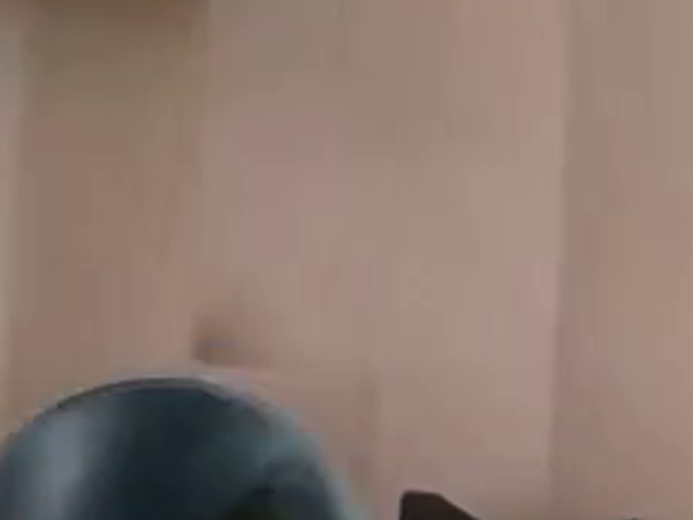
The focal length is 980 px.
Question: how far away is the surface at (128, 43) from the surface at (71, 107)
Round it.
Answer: 0.02 metres

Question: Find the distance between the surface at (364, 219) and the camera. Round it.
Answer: 0.26 metres

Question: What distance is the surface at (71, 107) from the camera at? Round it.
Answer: 0.25 metres

